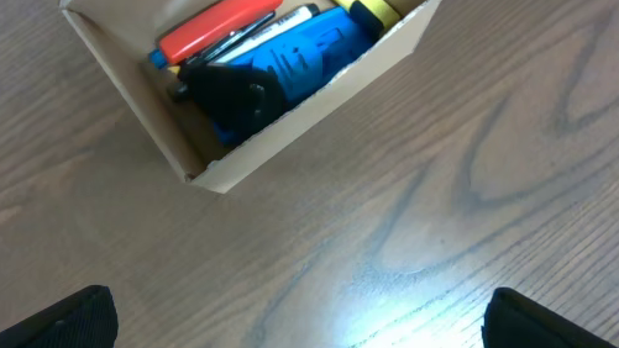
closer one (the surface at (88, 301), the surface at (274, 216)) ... the surface at (88, 301)
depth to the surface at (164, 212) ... 12.6 inches
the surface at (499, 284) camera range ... 12.1 inches
